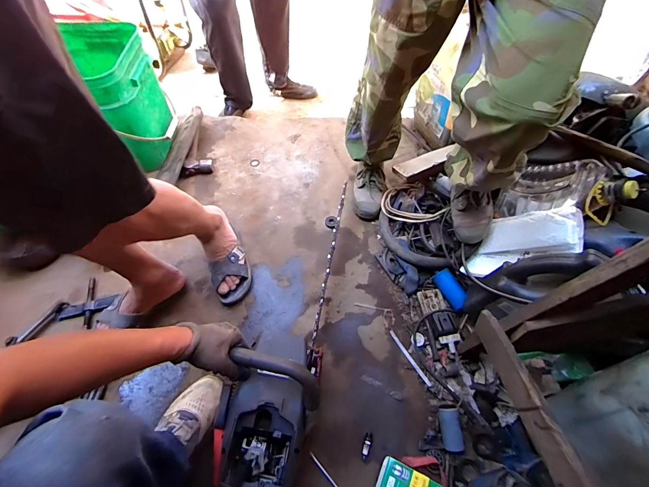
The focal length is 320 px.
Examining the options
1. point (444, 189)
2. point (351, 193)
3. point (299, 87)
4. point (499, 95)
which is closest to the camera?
point (499, 95)

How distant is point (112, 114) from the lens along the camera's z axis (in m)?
0.874

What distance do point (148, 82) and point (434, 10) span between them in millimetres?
818

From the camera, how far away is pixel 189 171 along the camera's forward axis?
3.313 ft

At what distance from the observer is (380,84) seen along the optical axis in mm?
648

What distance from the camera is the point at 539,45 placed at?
38.9 cm

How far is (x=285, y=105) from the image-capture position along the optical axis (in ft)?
4.761

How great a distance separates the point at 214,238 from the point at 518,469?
0.745 m

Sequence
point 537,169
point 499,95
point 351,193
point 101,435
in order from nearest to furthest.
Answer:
point 101,435 < point 499,95 < point 537,169 < point 351,193

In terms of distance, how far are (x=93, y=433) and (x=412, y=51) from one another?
0.685 metres

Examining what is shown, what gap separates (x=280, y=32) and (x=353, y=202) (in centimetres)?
77.0

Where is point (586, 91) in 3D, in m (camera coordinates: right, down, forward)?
(0.627, -0.364, 0.768)

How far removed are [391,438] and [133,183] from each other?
0.612 metres

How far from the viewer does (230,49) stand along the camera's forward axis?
107.4 centimetres

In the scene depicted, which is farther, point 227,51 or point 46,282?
point 227,51

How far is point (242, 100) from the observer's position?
50.39 inches

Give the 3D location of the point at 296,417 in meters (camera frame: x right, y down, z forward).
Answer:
(-0.043, 0.266, 0.495)

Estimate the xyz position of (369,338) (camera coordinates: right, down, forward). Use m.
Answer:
(0.102, 0.218, 0.739)

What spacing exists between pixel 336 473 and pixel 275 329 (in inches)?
12.01

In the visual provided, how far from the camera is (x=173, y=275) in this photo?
0.764 metres

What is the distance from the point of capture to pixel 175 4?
5.134ft

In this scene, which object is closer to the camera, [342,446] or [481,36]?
[481,36]

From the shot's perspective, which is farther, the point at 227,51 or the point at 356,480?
the point at 227,51
